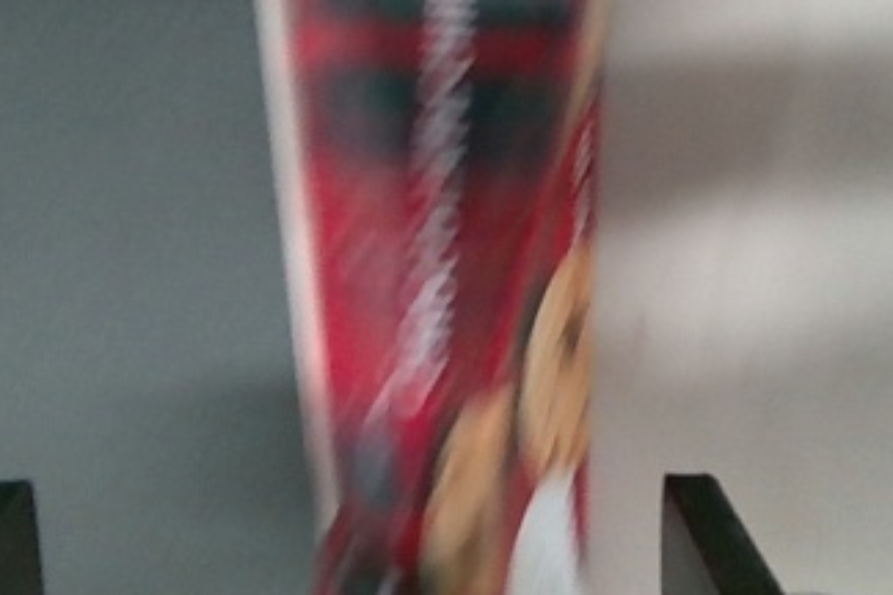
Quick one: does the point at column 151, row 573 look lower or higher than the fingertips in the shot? Lower.
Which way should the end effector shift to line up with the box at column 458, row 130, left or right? Right.
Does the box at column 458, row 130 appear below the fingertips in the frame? No.
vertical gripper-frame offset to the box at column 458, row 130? Up: 56 mm.
